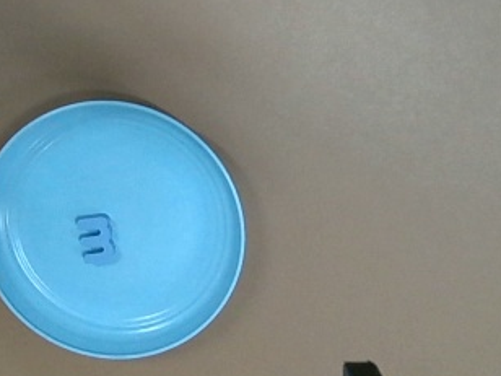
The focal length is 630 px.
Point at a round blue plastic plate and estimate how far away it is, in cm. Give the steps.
Position in the image: (111, 214)
Edge pixels: (16, 134), (206, 324)
Apparent span = sqrt((206 - 16)^2 + (324 - 134)^2) = 269 px
True span: about 19.6 cm
Depth = focal length * true span / apparent span = 630 * 19.6 / 269 = 45.9 cm
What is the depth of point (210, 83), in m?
0.45
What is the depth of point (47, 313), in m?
0.48
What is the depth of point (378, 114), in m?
0.45
